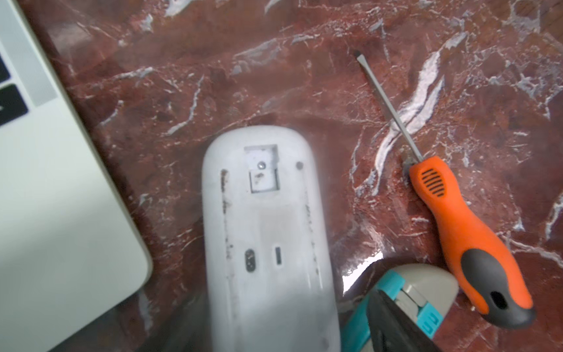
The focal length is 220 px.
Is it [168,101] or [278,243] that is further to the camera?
[168,101]

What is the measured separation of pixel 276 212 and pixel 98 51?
129 mm

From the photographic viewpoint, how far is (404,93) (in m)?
0.137

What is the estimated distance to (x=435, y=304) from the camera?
0.104 m

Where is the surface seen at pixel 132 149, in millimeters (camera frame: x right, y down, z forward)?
(-78, -13, 117)

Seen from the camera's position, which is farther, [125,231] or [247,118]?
[247,118]

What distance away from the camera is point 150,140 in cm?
11.9

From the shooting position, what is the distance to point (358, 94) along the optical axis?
134 mm

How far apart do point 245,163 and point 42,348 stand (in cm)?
10.9

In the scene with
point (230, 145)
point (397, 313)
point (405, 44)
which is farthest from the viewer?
point (405, 44)

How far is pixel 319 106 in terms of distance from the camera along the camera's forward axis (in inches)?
5.15

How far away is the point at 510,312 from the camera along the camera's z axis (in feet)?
0.323

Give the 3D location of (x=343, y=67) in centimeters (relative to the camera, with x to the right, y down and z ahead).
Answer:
(3.9, -6.4, 13.6)

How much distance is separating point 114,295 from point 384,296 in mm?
114

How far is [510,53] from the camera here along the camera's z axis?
0.493ft

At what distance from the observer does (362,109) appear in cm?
13.3

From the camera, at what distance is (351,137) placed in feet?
0.425

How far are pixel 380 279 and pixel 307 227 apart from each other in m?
0.049

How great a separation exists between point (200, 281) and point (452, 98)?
0.598 feet

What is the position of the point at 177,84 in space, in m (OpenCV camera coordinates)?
(-0.058, -0.048, 0.124)

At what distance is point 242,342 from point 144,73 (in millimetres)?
134

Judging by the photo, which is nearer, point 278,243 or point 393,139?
point 278,243

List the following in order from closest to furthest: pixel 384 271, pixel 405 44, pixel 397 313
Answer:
pixel 397 313 < pixel 384 271 < pixel 405 44
